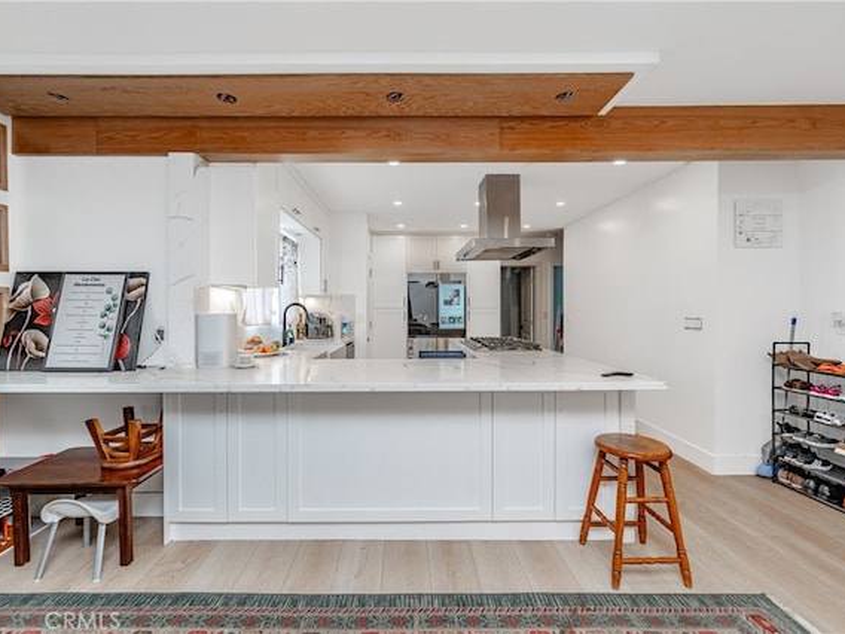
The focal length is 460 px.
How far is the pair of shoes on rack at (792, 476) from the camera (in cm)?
324.4
